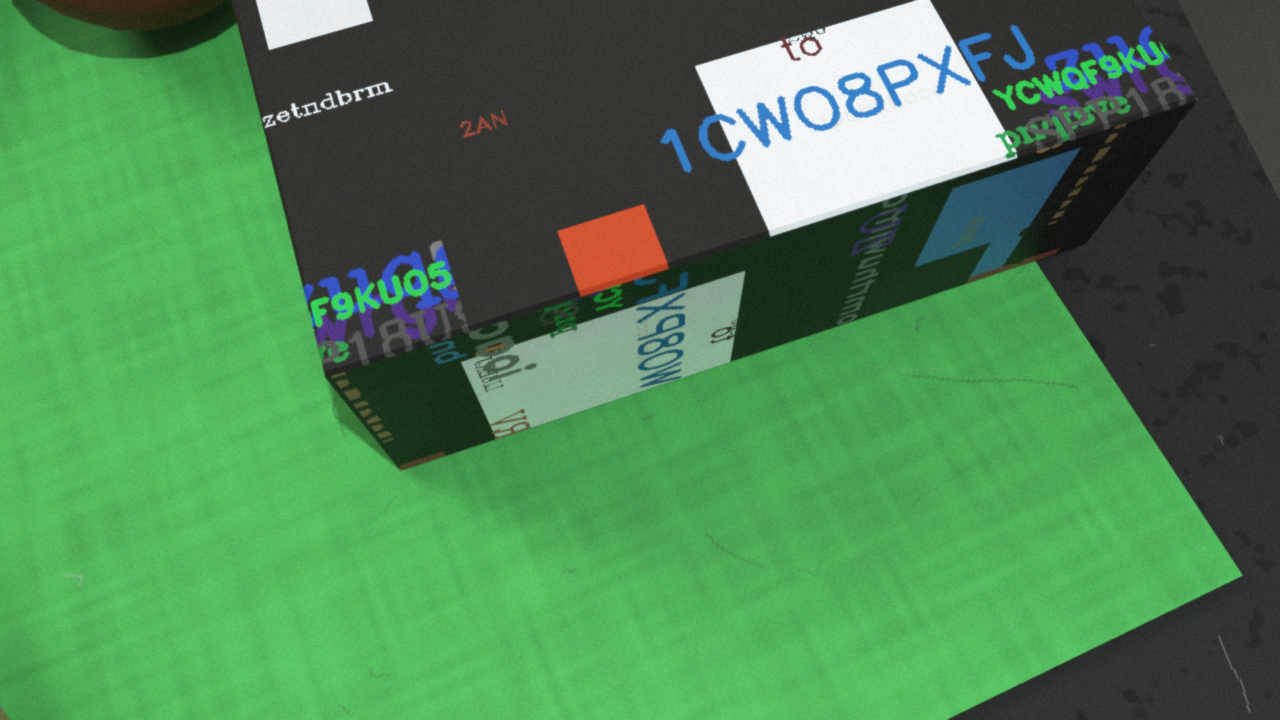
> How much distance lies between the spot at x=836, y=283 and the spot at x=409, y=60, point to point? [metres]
My estimate is 0.095 m.
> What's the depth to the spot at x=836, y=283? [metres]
Roughly 0.215 m from the viewpoint.
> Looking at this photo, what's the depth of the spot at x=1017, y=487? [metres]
Estimated at 0.225 m.
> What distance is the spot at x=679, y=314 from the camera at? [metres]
The camera is 0.202 m from the spot at x=679, y=314.
